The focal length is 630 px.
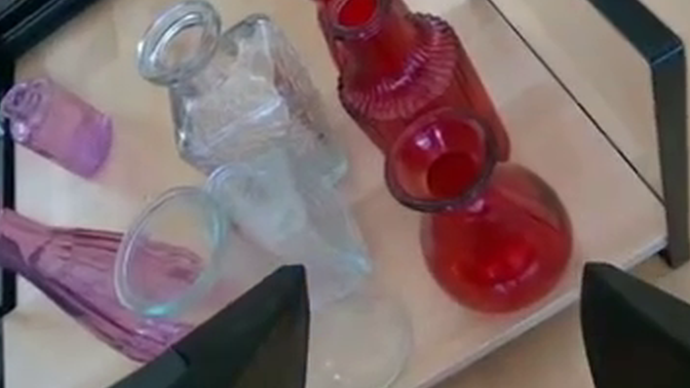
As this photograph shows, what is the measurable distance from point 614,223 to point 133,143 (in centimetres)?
42.2

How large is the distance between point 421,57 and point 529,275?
107mm

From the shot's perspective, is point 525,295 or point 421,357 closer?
point 525,295

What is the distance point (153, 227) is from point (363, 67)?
3.92 inches

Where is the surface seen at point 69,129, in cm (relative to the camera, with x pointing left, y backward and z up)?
(23.0, -54.7, 5.4)

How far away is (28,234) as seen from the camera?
29.8cm

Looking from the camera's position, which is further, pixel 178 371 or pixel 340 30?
pixel 340 30

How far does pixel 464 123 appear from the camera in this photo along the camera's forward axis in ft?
0.772

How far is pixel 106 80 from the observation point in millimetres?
638

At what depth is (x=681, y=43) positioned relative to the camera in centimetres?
16.6

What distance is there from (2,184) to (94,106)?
0.380 feet

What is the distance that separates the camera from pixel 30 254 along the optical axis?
0.983 feet

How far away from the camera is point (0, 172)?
641 millimetres

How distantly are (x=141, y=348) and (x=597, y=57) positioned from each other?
0.319 m

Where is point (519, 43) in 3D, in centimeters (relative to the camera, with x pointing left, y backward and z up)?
(-10.2, -36.4, 8.8)

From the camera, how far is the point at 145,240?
229 millimetres

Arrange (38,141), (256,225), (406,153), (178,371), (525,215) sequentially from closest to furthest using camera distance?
1. (178,371)
2. (406,153)
3. (525,215)
4. (256,225)
5. (38,141)

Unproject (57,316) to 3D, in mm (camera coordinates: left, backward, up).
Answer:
(197, -450, -84)

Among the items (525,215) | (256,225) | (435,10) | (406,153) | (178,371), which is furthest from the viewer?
(435,10)

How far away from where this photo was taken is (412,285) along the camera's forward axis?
1.091ft

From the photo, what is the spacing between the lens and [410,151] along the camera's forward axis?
241 mm

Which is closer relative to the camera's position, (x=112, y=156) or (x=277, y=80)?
(x=277, y=80)

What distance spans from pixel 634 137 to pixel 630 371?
30.5cm
